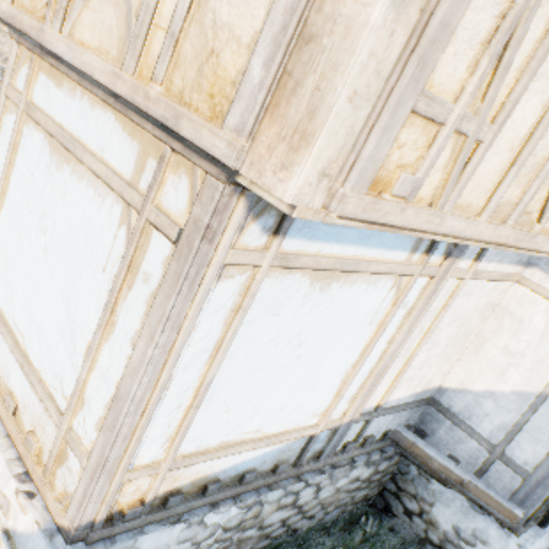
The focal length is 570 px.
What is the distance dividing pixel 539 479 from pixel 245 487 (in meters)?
3.47

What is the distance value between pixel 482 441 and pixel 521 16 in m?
5.47

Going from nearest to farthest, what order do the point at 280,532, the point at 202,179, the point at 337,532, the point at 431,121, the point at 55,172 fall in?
the point at 431,121, the point at 202,179, the point at 55,172, the point at 280,532, the point at 337,532

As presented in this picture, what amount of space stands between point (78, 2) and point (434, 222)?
8.70 feet

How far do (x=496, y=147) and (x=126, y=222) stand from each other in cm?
219

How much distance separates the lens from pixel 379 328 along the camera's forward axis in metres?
5.28

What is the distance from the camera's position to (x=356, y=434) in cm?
654

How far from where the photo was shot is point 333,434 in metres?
6.01

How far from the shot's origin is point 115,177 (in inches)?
142

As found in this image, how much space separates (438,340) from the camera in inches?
257

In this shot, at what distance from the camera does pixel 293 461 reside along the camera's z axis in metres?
5.77

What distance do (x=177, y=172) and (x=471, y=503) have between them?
577 centimetres

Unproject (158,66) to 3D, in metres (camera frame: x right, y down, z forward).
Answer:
(-0.65, -1.12, 3.05)

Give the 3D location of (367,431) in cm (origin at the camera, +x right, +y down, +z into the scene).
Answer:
(100, 181, 671)

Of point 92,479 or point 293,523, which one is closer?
point 92,479

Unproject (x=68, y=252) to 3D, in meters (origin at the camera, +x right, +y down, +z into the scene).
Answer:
(-1.55, -0.16, 4.02)

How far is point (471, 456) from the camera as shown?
7225 mm

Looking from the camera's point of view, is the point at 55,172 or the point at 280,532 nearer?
the point at 55,172

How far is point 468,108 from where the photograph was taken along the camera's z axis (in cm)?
304

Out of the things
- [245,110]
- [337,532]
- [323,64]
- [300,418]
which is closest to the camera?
[323,64]

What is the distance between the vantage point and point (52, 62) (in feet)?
13.6

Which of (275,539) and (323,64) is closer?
(323,64)

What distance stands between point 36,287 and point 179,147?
6.43 feet
